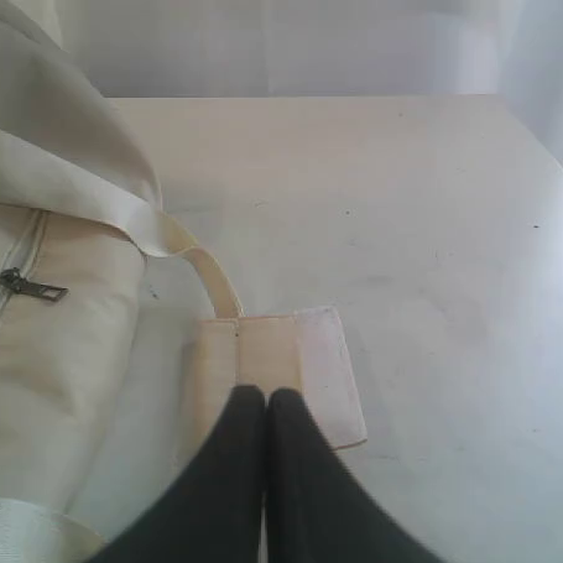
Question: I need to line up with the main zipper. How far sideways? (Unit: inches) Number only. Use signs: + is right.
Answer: -5.0

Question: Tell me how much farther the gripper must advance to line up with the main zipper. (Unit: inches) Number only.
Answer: 7.4

